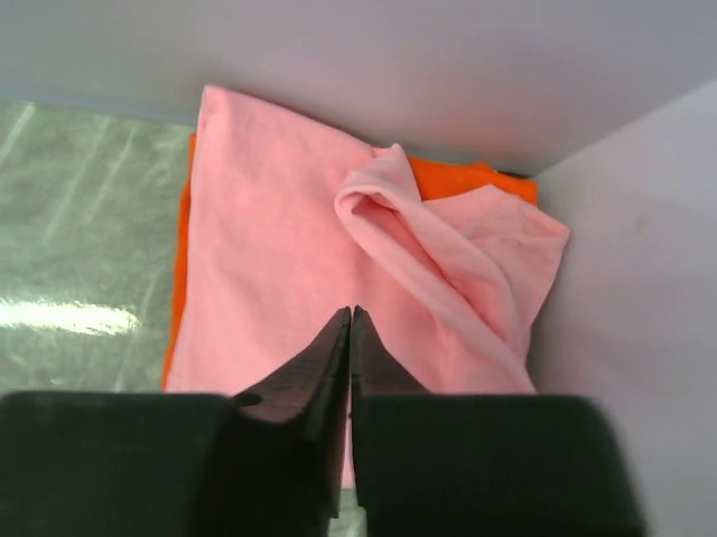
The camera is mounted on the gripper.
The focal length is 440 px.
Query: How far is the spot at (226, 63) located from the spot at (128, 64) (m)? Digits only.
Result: 0.054
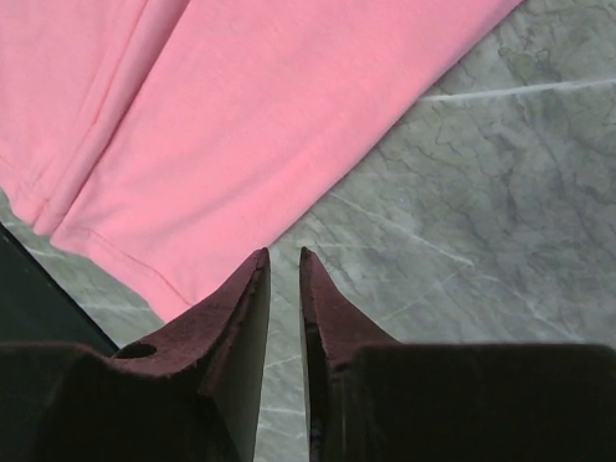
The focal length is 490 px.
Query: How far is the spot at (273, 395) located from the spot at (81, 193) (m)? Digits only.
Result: 0.184
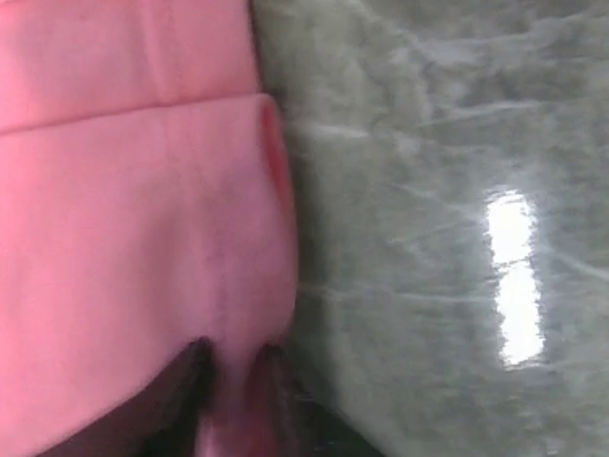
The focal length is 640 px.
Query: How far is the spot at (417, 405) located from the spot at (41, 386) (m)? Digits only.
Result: 0.094
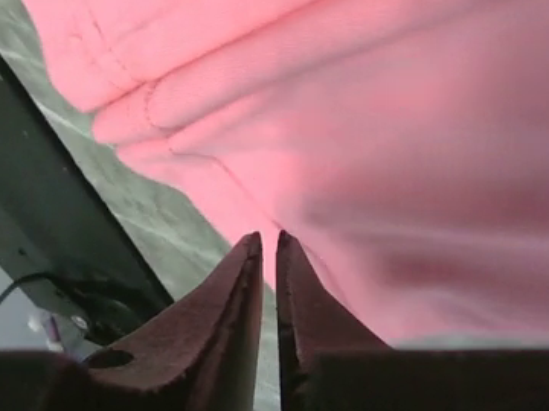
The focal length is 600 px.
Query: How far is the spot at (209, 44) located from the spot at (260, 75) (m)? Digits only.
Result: 0.014
